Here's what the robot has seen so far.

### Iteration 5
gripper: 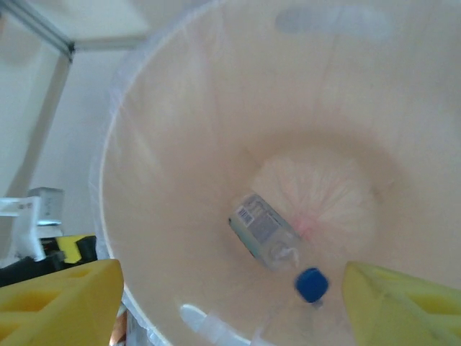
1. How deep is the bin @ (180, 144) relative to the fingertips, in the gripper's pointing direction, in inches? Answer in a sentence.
The bin @ (180, 144) is 7.1 inches ahead.

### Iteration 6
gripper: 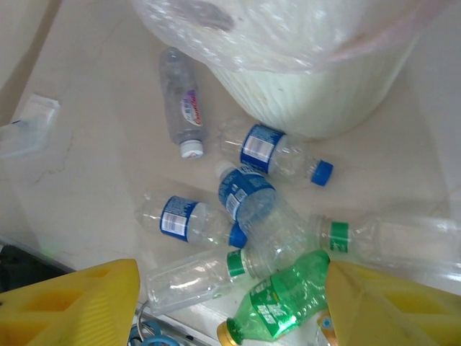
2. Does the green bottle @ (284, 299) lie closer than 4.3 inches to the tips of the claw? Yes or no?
No.

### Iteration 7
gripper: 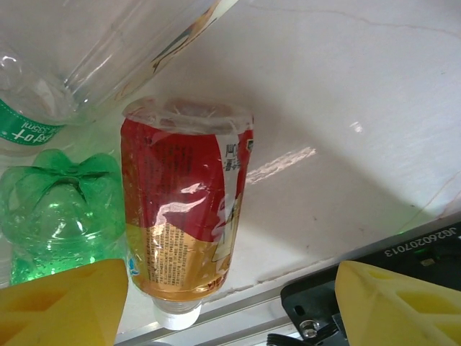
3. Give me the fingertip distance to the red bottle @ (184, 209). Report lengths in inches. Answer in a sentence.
I estimate 1.4 inches.

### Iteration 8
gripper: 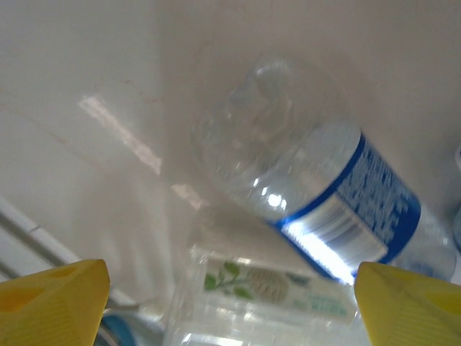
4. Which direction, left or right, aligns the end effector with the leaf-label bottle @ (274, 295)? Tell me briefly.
Hmm, right.
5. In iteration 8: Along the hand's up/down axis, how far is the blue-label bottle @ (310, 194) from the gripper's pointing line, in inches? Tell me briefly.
0.9 inches up in the tool frame.
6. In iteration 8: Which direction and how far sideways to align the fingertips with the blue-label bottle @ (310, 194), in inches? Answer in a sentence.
It comes to 1.0 inches to the right.
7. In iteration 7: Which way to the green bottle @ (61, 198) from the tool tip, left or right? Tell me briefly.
Should be left.
